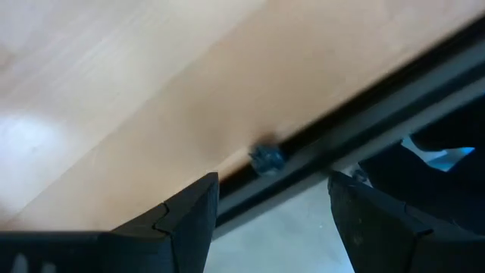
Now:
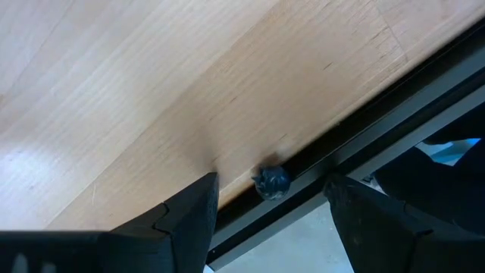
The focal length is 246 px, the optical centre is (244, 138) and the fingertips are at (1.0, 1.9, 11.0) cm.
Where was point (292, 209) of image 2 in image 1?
[285, 187]
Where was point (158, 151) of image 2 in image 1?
[160, 121]
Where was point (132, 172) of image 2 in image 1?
[132, 141]
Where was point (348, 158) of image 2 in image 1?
[340, 144]
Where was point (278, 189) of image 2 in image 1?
[273, 166]
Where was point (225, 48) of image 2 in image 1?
[232, 24]
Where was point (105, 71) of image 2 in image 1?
[114, 40]
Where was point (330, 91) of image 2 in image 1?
[331, 76]
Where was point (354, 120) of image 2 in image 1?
[351, 107]
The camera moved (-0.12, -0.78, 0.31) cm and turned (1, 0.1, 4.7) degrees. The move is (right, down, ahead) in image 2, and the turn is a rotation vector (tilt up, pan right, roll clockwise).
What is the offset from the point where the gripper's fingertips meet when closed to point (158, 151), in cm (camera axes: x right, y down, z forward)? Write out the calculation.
Same point in image 1: (160, 121)
Lens distortion: small
Corrected for the turn = (160, 121) rotated by (-1, -0.1, -4.7) degrees = (159, 132)
Disparity in y = 132 - 151 = -19 px
Pixels from centre = 132 - 138 = -6 px
Depth = (focal length * move down - pixels from centre * move ahead) / disparity = (246 * (-0.78) - (-6) * 0.31) / (-19) = (-191.88 - (-1.86)) / (-19) = -190.02 / (-19) = 10.0 cm
Right of the camera = (x - centre x) * depth / focal length = (158 - 244) * 10.0 / 246 = -3.5 cm
Down from the camera = (y - centre y) * depth / focal length = (151 - 138) * 10.0 / 246 = 0.5 cm
From the fingertips = (right, down, depth) - fingertips = (-3.5, 0.5, 10.0) - (1.0, 1.9, 11.0) = (-4.5, -1.4, -1.0) cm
Between the fingers? maybe
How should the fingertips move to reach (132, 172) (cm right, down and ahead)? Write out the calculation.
Same point in image 1: (132, 141)
Lens distortion: small
Corrected for the turn = (132, 141) rotated by (-1, -0.1, -4.7) degrees = (132, 154)
Disparity in y = 154 - 172 = -18 px
Pixels from centre = 154 - 138 = 16 px
Depth = (focal length * move down - pixels from centre * move ahead) / disparity = (246 * (-0.78) - 16 * 0.31) / (-18) = (-191.88 - 4.96) / (-18) = -196.84 / (-18) = 10.9 cm
Right of the camera = (x - centre x) * depth / focal length = (132 - 244) * 10.9 / 246 = -5.0 cm
Down from the camera = (y - centre y) * depth / focal length = (172 - 138) * 10.9 / 246 = 1.5 cm
From the fingertips = (right, down, depth) - fingertips = (-5.0, 1.5, 10.9) - (1.0, 1.9, 11.0) = (-6.0, -0.4, -0.1) cm
Between the fingers? no
